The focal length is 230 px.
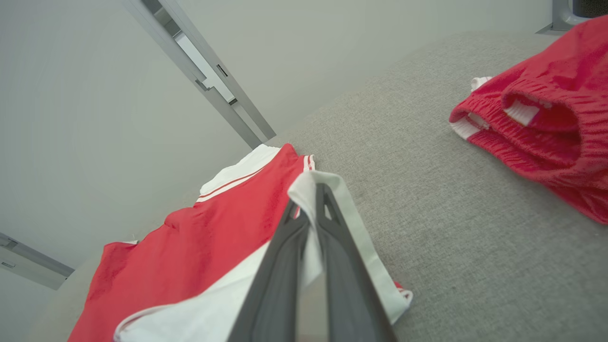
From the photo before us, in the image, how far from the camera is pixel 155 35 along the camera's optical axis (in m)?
0.551

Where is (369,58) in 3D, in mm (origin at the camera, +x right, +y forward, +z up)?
(187, 654, 315)

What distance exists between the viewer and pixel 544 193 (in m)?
0.137

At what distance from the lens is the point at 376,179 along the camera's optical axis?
0.214 metres

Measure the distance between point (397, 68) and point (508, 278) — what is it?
33.1 centimetres

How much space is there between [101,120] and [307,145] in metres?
0.651

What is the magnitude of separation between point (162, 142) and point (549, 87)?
2.640 ft

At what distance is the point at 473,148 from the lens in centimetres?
18.3

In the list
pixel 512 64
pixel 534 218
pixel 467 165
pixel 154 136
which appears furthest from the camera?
pixel 154 136

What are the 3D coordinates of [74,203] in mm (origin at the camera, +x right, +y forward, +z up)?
(-763, 756, -112)

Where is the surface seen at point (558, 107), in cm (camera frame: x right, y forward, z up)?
(16.3, 14.1, 4.0)

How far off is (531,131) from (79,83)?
2.825ft

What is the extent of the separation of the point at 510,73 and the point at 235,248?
293mm

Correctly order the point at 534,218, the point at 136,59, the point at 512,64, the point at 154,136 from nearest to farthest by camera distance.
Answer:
the point at 534,218 → the point at 512,64 → the point at 136,59 → the point at 154,136

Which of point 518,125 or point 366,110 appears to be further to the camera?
point 366,110

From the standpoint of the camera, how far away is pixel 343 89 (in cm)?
69.2

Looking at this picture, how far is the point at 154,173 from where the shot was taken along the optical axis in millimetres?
749

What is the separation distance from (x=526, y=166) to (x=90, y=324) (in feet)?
1.564

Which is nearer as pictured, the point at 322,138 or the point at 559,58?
the point at 559,58

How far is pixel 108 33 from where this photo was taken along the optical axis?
53.2 centimetres

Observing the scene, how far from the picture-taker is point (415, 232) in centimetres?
16.3

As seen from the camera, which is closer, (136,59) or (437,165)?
(437,165)

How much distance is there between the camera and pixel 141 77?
0.597 meters
